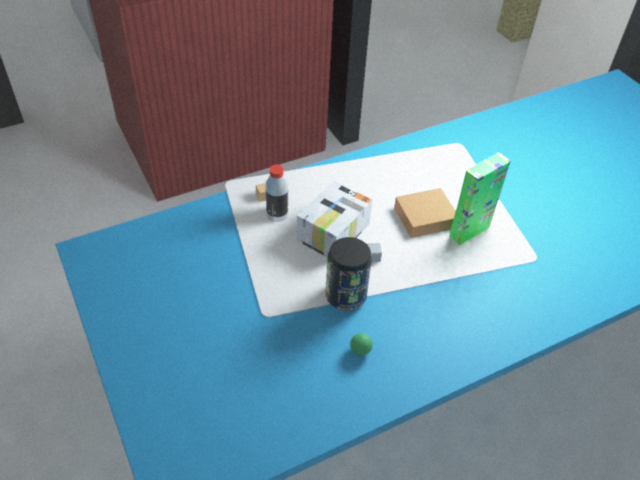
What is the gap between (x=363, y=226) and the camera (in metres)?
1.478

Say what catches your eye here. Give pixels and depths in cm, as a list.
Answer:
- jar (348, 273): 125.6 cm

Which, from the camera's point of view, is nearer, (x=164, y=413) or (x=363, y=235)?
(x=164, y=413)

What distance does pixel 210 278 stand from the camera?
4.559 feet

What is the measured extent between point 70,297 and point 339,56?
4.286ft

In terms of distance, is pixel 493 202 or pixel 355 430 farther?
pixel 493 202

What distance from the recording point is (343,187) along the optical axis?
147.2 cm

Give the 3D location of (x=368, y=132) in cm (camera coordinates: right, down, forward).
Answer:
(20.6, -45.8, 288.3)

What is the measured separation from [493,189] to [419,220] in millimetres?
170

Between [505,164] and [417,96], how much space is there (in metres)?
1.782

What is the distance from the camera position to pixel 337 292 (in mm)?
1302

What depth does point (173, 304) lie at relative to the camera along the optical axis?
1.341 meters

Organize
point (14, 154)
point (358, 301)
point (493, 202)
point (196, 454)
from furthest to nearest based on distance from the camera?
point (14, 154) → point (493, 202) → point (358, 301) → point (196, 454)

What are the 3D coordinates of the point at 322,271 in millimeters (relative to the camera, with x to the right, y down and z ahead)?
(5, 66, 1409)

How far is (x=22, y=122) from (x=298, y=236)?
1.899 m

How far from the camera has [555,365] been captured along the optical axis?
2.116 meters

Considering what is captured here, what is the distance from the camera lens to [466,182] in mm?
1363

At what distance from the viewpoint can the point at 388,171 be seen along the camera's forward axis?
163.1 cm
